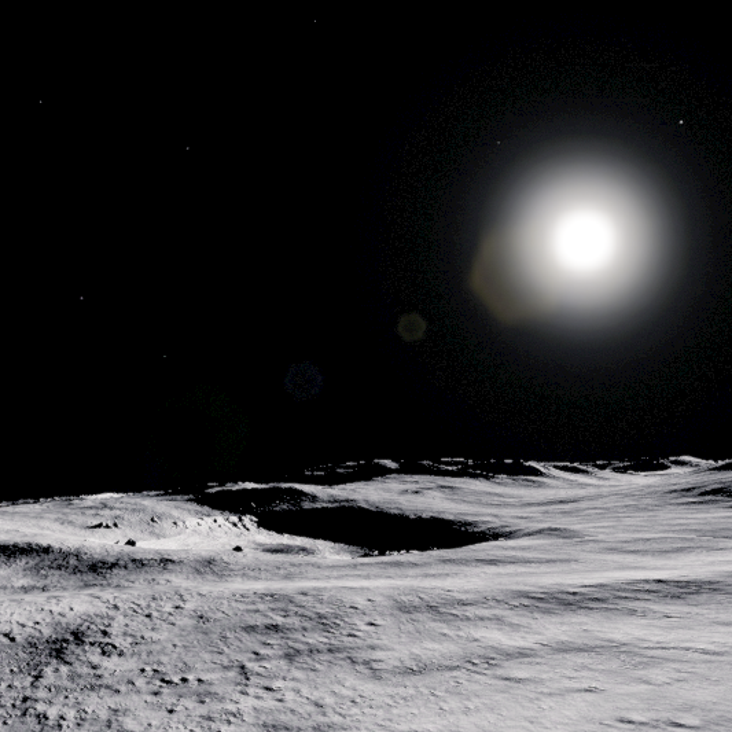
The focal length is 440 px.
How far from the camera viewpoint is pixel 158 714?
2237 cm

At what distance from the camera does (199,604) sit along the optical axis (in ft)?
143

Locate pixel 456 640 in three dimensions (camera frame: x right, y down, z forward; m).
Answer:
(6.27, 19.12, 31.06)

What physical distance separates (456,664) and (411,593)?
20.7 meters

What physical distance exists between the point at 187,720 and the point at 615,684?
20.1 m

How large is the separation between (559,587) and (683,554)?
154ft

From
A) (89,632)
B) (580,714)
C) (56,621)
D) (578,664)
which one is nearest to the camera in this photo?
(580,714)

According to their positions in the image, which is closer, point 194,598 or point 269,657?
point 269,657

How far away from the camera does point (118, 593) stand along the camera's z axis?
49.5 metres

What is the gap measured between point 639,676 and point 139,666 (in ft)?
95.8

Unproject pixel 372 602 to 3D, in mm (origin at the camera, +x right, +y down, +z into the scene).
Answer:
(653, 22837, 42978)

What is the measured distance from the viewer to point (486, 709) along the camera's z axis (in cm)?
1937

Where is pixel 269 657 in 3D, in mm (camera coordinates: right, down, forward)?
(-6396, 19456, 29850)

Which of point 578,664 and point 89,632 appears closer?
point 578,664

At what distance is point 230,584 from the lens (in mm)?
69223

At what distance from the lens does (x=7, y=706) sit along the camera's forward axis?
24.3 meters

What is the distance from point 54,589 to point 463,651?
2923 inches

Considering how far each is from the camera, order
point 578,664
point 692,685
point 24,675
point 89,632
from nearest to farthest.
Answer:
point 692,685
point 578,664
point 24,675
point 89,632

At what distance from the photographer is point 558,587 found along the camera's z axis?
45.4 metres

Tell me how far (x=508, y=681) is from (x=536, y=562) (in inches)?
2358

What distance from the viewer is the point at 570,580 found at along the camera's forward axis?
1943 inches

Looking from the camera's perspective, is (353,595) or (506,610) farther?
(353,595)

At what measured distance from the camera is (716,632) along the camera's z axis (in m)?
28.6
